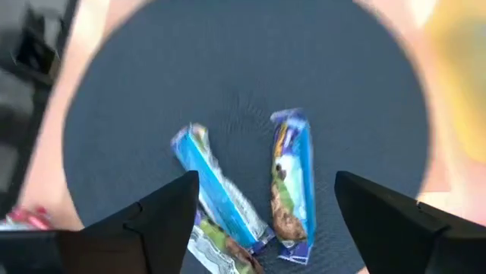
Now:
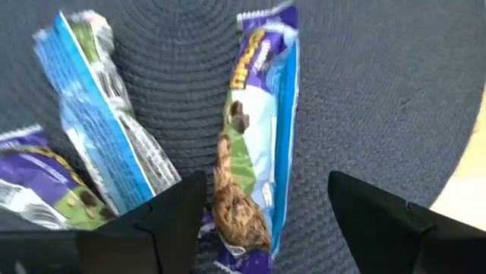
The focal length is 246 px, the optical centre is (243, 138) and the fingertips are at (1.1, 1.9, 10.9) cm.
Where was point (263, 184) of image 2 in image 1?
[299, 207]
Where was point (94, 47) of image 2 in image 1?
[203, 143]
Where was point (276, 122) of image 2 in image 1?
[301, 171]
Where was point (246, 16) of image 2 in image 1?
[276, 114]
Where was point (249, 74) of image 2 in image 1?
[283, 148]
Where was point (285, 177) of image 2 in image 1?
[312, 202]
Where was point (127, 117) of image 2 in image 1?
[223, 178]
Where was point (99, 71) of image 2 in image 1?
[207, 156]
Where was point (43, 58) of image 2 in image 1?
[179, 153]
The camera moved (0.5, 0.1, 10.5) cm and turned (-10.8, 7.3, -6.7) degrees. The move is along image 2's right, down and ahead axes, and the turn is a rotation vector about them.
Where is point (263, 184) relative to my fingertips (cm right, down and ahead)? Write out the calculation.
Match in image 1: (299, 207)
Lens distortion: small, but there's too little parallax to triangulate reliably
Estimated depth ≈ 10.9 cm
Right of the camera = (x - centre x) · depth / focal length = (263 - 243) · 10.9 / 246 = 0.9 cm
Down from the camera = (y - centre y) · depth / focal length = (184 - 138) · 10.9 / 246 = 2.0 cm
Offset = (right, down, depth) - fingertips = (0.9, 2.0, 10.9) - (1.1, 1.9, 10.9) = (-0.2, 0.1, 0.0) cm
Would the fingertips close on that exact spot? yes
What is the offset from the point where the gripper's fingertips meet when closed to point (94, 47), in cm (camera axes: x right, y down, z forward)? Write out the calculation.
Match in image 1: (203, 143)
Lens distortion: small
Corrected for the turn = (203, 143) rotated by (10.8, -7.3, 6.7) degrees = (171, 89)
Shift in x = 171 - 94 = 77 px
Pixels from centre = 171 - 243 = -72 px
Depth = (focal length · move right - pixels from centre · move ahead) / shift = (246 · 0.5 - (-72) · 10.5) / 77 = (123 - (-756)) / 77 = 879 / 77 = 11.4 cm
Right of the camera = (x - centre x) · depth / focal length = (94 - 243) · 11.4 / 246 = -6.9 cm
Down from the camera = (y - centre y) · depth / focal length = (47 - 138) · 11.4 / 246 = -4.2 cm
Offset = (right, down, depth) - fingertips = (-6.9, -4.2, 11.4) - (1.1, 1.9, 10.9) = (-8.0, -6.1, 0.5) cm
Would the fingertips close on that exact spot? no
